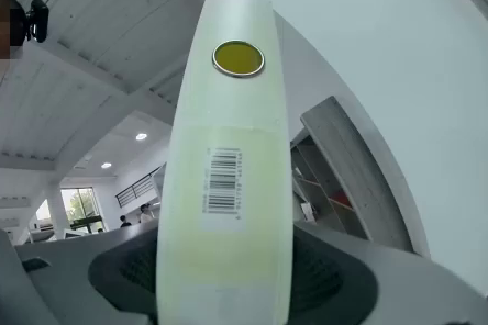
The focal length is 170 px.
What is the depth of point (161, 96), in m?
2.518
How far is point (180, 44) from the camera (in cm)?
182.1
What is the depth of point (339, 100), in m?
0.467
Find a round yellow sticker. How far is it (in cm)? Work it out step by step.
Location: (239, 58)
Edge pixels: (212, 59), (264, 59)
Span in the image = 264 − 212 = 52 px
True span ≈ 3.3 cm
Distance = focal length × true span / span in the image = 170 × 3.3 / 52 = 10.8 cm
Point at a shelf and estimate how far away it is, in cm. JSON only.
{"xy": [343, 170], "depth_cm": 43.9}
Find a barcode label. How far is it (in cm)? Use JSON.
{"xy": [223, 180], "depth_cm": 7.6}
